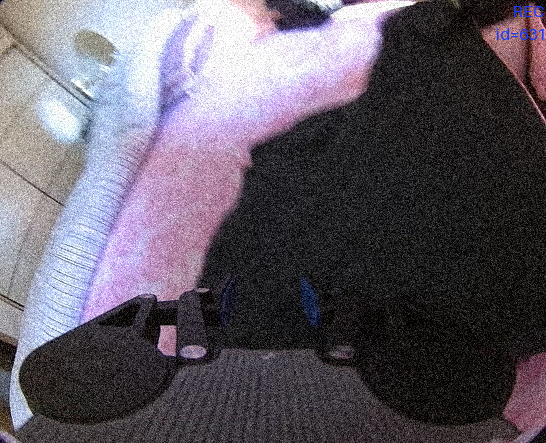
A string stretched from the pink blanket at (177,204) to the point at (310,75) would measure 32 cm.
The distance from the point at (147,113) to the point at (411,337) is 83 cm.
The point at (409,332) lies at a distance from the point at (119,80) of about 105 cm.
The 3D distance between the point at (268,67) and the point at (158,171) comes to 36 cm.
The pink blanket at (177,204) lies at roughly 42 cm from the camera.
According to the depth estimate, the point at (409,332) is 6 cm from the camera.
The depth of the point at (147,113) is 66 cm.
